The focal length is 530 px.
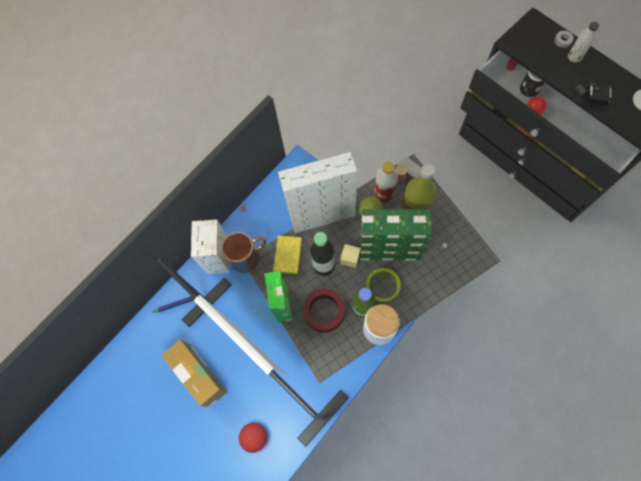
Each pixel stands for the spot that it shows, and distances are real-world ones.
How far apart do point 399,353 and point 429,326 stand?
175 mm

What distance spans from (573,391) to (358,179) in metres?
1.31

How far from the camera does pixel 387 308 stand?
50.17 inches

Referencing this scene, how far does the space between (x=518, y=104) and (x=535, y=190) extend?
0.63 m

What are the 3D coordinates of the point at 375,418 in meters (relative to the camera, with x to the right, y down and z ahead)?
(0.226, 0.735, 2.165)

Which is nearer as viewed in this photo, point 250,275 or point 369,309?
point 369,309

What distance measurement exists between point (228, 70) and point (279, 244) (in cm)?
163.7

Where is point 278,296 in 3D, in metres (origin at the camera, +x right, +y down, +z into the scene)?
(-0.101, 0.133, 1.258)

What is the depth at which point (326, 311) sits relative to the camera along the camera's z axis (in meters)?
1.42

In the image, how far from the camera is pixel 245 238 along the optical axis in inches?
55.67

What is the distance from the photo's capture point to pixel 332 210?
1.42 metres

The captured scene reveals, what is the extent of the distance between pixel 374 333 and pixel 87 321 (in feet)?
2.55

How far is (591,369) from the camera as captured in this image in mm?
2191

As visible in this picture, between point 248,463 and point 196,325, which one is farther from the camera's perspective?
point 196,325

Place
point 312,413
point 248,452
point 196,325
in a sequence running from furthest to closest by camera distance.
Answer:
point 196,325 → point 248,452 → point 312,413

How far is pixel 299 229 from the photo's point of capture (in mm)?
1475

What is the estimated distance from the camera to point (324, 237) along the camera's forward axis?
48.78 inches

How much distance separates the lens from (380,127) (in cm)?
261.5

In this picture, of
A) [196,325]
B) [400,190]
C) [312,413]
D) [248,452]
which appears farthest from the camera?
[400,190]

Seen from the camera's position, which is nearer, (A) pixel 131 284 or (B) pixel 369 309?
(B) pixel 369 309

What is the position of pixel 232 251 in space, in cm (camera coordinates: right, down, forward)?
(-24.5, 3.0, 146.8)

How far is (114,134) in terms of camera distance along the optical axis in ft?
8.76

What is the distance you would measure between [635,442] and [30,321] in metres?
2.62
